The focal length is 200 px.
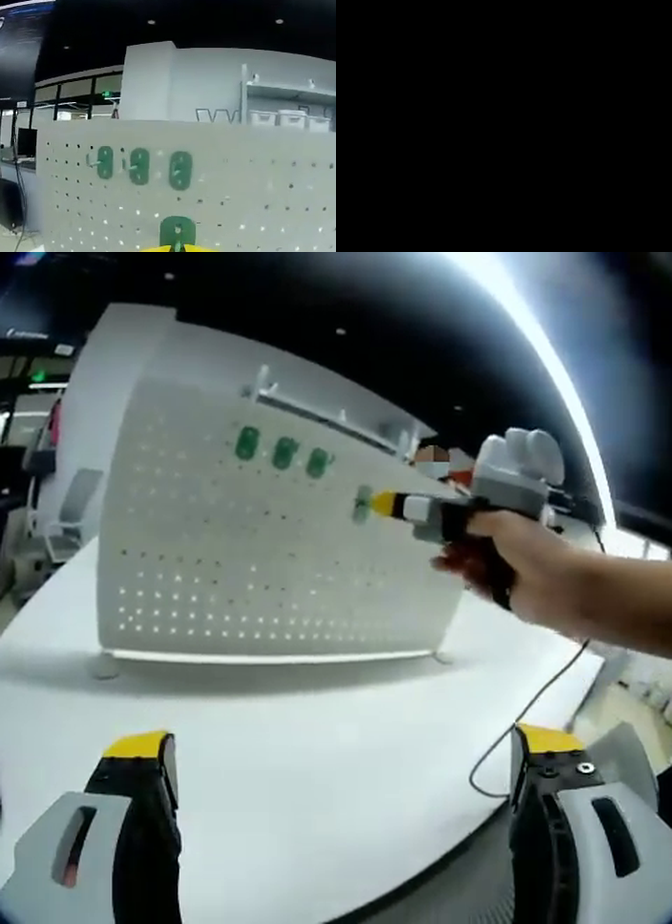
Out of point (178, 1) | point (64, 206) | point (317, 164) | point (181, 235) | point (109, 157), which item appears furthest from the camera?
point (178, 1)

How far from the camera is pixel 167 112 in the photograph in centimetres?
275.0

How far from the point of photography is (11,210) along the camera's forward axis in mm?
1684

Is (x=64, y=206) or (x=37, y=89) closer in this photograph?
(x=64, y=206)

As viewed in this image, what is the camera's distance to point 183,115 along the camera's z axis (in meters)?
2.793

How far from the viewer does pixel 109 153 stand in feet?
0.840

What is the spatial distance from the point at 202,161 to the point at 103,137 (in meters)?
0.134

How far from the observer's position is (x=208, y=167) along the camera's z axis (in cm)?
21.6

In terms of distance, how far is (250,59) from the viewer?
2611 mm

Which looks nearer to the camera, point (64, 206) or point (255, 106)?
point (64, 206)

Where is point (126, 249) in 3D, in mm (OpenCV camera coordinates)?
(-59, 168, 236)

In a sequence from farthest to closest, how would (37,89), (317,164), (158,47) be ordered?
(37,89) > (158,47) > (317,164)

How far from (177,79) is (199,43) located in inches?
27.81

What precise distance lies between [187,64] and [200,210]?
9.468 ft

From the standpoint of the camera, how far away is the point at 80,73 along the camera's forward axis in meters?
4.120

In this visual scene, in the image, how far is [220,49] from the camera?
2779 millimetres

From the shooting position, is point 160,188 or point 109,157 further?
point 109,157

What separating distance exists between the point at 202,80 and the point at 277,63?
1134 mm

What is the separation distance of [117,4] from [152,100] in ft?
4.709

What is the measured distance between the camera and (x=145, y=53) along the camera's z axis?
297.8cm

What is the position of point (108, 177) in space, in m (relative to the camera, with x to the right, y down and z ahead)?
(-0.080, 0.068, 0.253)

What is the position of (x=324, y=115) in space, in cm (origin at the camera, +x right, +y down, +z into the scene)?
(217.3, -21.8, 219.5)

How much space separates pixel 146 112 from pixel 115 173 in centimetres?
258.6
